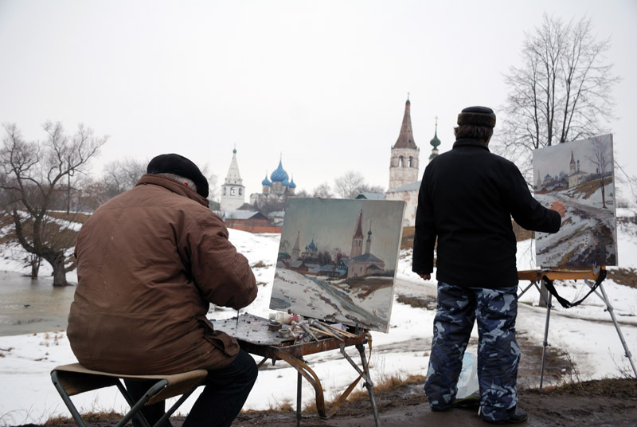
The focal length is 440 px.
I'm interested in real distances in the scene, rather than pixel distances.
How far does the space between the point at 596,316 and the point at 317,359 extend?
20.5 feet

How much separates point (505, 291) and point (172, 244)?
208 centimetres

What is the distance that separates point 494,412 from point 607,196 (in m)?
2.35

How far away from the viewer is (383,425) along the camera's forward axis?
304cm

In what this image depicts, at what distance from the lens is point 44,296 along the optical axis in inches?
726

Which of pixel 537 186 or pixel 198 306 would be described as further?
pixel 537 186

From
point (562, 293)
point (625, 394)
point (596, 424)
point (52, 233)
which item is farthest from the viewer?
point (52, 233)

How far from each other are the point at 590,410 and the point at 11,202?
24.9 m

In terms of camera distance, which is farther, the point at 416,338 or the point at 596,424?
the point at 416,338

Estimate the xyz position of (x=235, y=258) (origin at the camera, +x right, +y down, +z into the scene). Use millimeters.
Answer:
(-413, 223, 2178)

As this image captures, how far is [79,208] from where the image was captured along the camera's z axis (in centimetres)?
2639

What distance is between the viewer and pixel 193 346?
2.10 m

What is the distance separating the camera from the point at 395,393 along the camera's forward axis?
457 cm

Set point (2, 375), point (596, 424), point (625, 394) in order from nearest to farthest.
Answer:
point (596, 424), point (625, 394), point (2, 375)

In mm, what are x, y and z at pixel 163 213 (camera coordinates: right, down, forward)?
(-743, -2, 2104)

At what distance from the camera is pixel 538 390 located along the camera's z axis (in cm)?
398

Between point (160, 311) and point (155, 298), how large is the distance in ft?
0.22

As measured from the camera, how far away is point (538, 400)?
138 inches

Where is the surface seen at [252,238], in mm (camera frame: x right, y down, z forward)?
(-3962, 1513, 26453)

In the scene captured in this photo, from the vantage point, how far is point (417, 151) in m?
59.7

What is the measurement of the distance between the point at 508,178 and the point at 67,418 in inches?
158

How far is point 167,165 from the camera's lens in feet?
7.77

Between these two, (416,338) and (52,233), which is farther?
(52,233)
